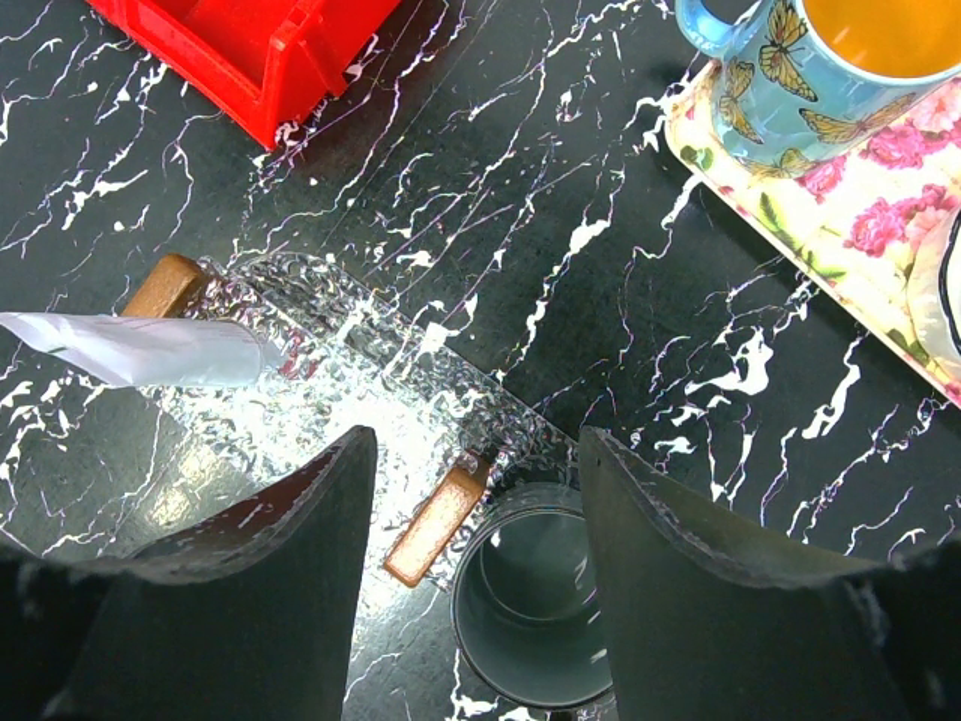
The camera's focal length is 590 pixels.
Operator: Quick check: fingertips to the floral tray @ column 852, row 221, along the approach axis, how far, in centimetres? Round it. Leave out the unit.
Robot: 20
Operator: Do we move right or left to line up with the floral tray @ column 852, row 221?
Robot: right
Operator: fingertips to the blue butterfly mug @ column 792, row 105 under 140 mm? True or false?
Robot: false
